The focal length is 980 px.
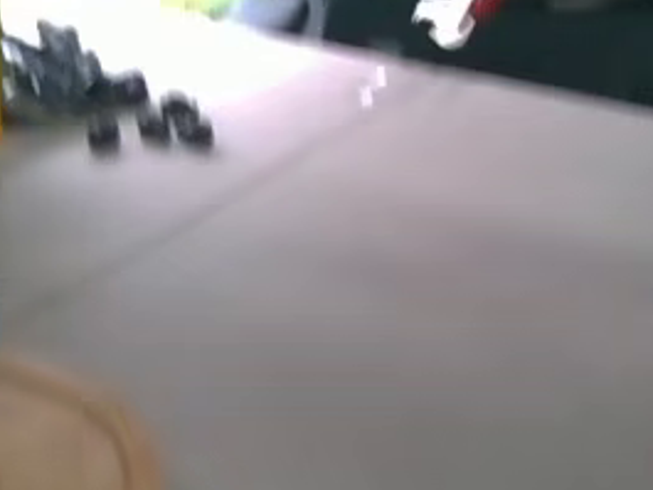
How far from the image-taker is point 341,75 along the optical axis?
2.258ft

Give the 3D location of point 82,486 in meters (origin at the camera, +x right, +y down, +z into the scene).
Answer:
(-0.063, 0.062, 0.244)

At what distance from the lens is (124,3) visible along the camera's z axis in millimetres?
802

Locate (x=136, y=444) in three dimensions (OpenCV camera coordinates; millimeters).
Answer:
(-52, 54, 260)

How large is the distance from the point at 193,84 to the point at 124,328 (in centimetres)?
32.3

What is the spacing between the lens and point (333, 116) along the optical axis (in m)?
0.601

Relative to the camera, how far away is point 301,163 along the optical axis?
0.523m

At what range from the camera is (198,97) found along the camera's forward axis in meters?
0.609

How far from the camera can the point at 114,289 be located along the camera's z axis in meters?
0.369

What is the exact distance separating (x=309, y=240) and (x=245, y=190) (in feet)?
0.206

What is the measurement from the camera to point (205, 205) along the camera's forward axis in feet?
1.496

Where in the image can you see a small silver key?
(444, 13)

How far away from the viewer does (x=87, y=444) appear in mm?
260
